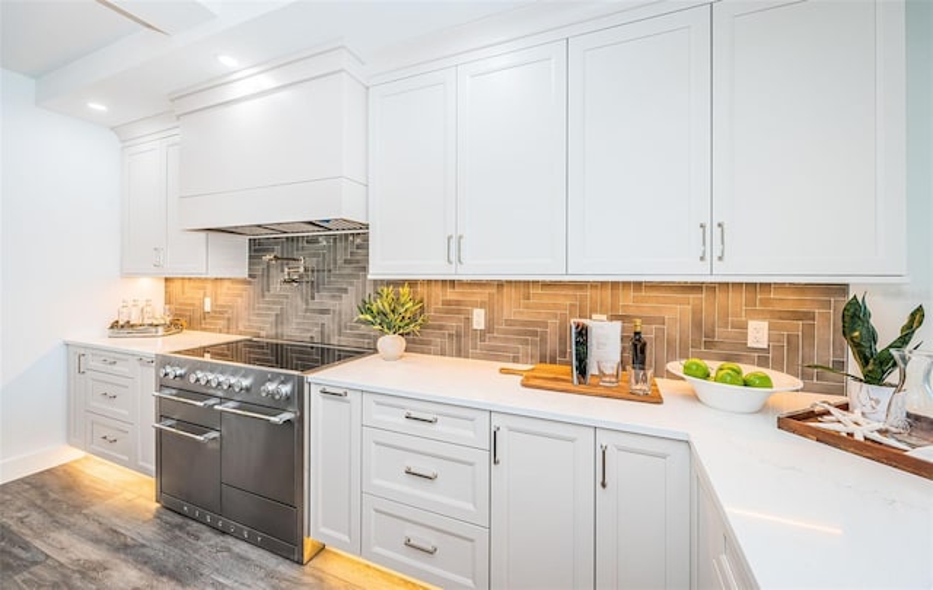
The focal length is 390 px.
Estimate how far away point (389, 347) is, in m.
2.158
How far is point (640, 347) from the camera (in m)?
1.601
